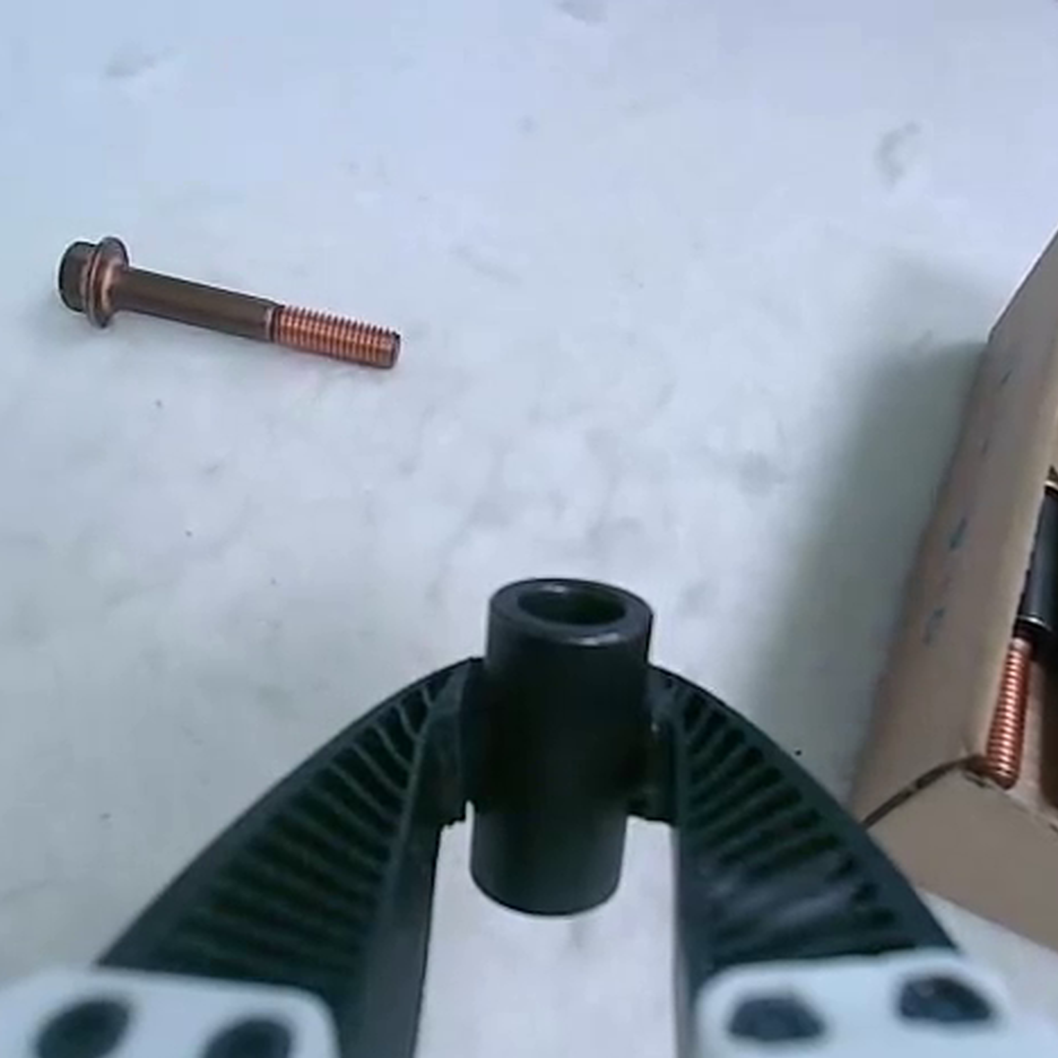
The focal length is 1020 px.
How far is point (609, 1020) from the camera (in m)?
0.170
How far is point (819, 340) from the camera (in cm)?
26.3
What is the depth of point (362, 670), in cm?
19.8
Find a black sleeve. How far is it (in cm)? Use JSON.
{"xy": [566, 738], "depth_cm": 12.3}
